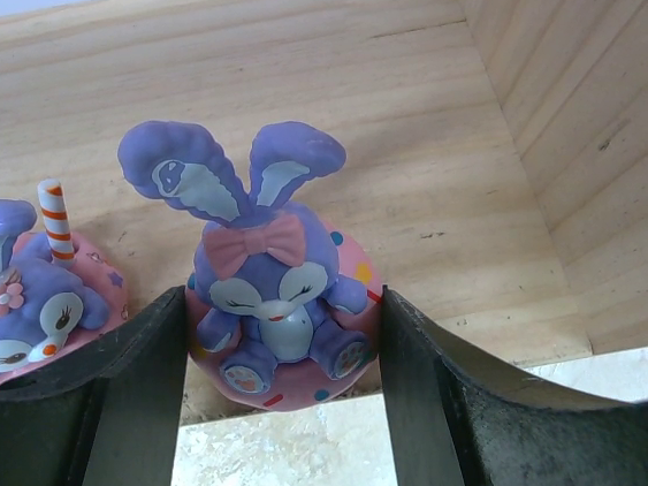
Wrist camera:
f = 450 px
Measure how far the purple bunny at (17,306) is from the gripper's fingertips.
A: 14.1 centimeters B: 26.0 centimeters C: 48.0 centimeters D: 7.6 centimeters
=> D
